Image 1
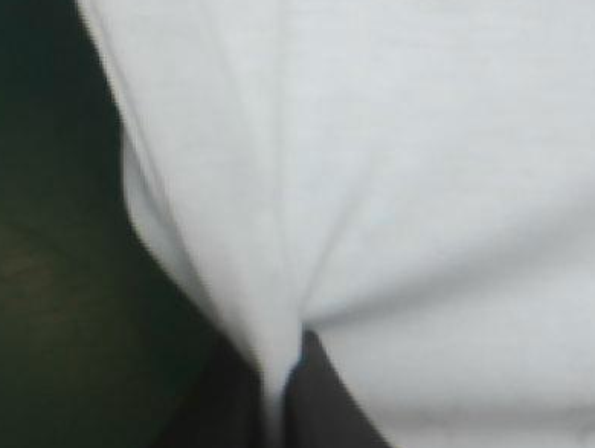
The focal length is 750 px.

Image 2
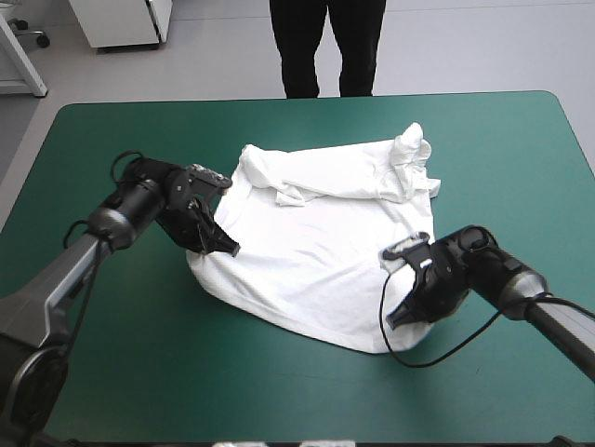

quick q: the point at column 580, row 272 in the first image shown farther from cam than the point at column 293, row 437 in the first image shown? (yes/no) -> Yes
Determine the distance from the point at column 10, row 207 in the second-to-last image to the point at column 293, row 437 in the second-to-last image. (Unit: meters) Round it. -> About 0.12 metres
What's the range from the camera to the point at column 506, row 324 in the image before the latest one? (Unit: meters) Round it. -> About 0.17 metres
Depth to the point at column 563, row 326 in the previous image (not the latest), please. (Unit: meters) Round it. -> About 0.18 metres
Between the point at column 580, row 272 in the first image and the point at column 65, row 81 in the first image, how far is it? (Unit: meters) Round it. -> About 0.13 metres
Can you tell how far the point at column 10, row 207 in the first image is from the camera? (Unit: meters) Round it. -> About 0.18 metres
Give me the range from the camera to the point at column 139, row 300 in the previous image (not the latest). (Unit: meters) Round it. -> About 0.18 metres
